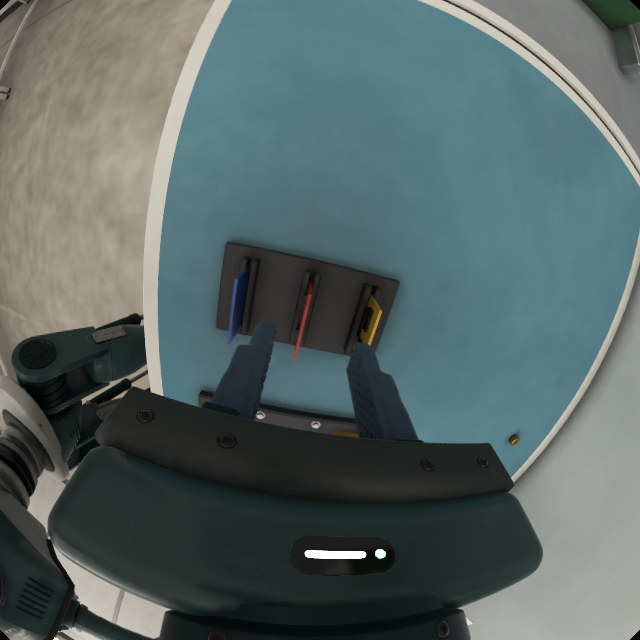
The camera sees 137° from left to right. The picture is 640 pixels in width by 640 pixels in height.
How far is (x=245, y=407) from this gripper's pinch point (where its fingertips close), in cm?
7.4

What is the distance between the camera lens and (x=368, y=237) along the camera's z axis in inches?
8.29

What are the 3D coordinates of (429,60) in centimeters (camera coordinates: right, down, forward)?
(9.7, -22.9, 14.3)

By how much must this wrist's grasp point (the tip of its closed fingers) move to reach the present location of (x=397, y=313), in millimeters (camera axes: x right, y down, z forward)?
(75, -22, 87)

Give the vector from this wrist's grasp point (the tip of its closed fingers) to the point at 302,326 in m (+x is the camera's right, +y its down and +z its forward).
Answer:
(-0.008, -0.012, 0.033)

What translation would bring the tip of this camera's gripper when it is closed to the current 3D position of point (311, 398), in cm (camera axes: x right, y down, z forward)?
(-0.5, 6.7, 12.2)

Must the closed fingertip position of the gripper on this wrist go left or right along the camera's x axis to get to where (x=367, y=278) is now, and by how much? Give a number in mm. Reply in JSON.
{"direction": "right", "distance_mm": 43}

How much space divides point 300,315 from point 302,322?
11 mm

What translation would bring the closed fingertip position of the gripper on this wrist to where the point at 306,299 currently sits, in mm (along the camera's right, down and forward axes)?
(-5, -30, 37)

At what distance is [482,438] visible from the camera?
324 millimetres

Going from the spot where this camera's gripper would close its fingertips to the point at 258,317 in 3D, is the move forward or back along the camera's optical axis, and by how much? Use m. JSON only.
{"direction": "forward", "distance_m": 0.078}

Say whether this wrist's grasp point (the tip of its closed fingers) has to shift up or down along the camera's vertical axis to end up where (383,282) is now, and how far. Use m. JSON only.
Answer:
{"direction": "up", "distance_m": 0.048}

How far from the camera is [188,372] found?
25.8 cm

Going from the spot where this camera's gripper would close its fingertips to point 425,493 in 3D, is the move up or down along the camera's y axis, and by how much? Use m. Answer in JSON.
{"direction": "down", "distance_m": 0.025}

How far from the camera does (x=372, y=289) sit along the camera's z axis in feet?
0.688

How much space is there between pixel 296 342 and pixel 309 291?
42 millimetres

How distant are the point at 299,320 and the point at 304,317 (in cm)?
2.9

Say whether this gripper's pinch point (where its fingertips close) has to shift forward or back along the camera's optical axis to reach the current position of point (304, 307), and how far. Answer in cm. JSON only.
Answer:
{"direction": "forward", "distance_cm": 3.9}

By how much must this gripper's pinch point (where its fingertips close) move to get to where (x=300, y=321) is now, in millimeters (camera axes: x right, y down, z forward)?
(-11, -15, 57)

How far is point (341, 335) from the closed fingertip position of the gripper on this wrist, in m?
0.090
